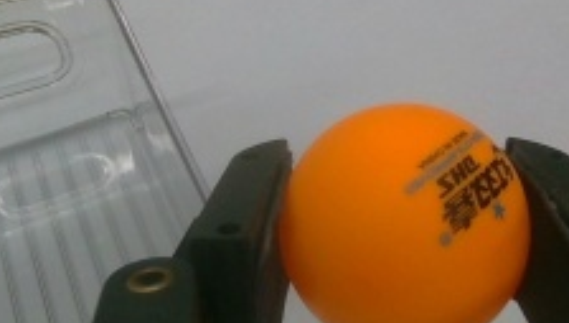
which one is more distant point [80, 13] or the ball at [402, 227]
Point [80, 13]

